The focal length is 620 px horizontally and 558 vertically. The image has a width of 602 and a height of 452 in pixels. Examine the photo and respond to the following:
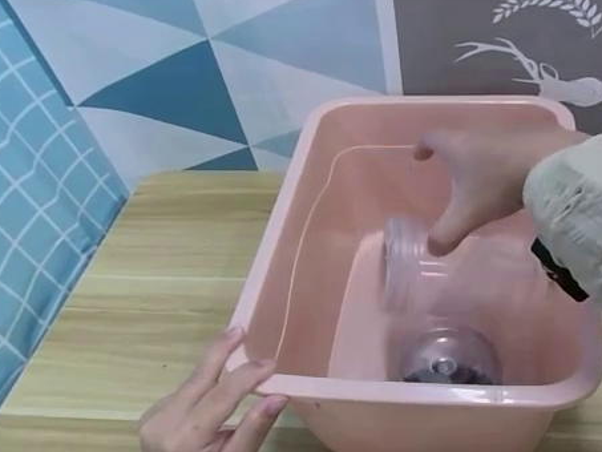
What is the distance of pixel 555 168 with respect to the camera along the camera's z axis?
0.839 ft

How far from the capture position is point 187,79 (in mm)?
714

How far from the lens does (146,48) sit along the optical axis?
0.676m

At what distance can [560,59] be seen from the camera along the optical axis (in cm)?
57.2

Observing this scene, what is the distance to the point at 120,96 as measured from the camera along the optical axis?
0.741 metres

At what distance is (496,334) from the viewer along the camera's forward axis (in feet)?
1.767

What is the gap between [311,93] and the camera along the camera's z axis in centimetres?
67.9

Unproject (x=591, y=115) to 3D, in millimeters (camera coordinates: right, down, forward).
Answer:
(303, -130, 608)

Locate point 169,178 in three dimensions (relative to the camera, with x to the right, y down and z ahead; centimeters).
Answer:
(-15.8, -6.5, 81.7)

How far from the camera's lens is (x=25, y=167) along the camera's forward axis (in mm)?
684

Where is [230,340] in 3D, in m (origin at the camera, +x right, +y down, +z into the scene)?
(-0.040, 0.075, 0.377)

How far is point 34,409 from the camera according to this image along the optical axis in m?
0.586
